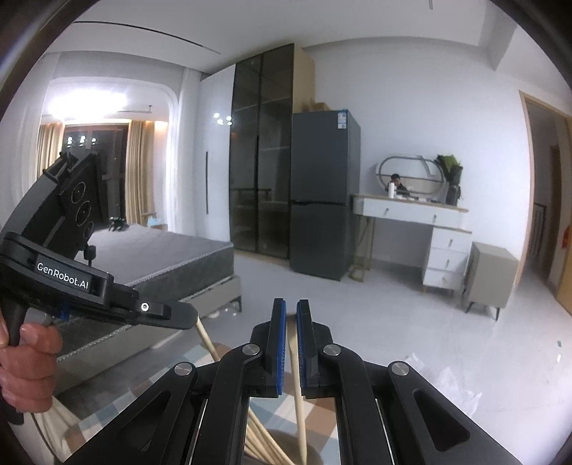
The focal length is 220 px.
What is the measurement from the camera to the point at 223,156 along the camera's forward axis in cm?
223.1

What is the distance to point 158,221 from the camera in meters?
3.287

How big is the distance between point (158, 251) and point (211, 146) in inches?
68.39

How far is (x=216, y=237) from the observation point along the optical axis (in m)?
2.554

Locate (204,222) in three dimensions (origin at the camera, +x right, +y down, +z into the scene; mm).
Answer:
(-1088, -330, 2607)

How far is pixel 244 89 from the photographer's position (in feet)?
6.188

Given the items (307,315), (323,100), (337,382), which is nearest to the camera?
(337,382)

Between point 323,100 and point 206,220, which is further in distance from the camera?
point 206,220

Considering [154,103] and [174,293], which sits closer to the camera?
[174,293]

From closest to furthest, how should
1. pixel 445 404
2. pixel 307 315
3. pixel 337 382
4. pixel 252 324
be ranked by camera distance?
pixel 445 404
pixel 337 382
pixel 307 315
pixel 252 324

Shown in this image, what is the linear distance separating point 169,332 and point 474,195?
2.448 m

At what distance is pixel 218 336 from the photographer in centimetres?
109.1

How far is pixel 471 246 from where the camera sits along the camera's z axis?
1.354m

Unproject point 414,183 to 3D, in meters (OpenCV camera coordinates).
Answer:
(1.110, -0.590, 1.715)

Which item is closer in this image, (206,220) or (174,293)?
(174,293)

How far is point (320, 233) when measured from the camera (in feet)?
5.850

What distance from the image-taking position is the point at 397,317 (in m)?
1.280

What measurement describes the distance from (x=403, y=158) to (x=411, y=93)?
0.709 meters

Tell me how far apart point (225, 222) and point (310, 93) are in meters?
1.714

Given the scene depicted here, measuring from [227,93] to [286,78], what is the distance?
80.3 centimetres

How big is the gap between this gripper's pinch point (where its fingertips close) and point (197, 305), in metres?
1.037

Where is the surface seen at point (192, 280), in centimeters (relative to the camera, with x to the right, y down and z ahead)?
(-48.5, 15.4, 100.0)

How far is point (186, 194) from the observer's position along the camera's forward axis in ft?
8.300

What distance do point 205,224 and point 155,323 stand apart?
2692mm

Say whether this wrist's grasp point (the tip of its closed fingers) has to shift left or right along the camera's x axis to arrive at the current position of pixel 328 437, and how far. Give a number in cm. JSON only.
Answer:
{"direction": "right", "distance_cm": 6.9}

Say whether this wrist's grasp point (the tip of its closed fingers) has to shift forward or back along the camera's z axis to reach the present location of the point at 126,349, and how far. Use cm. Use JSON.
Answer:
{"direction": "forward", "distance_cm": 53.5}

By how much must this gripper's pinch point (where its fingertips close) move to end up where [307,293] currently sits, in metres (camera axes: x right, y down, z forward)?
(0.119, 0.296, 1.504)
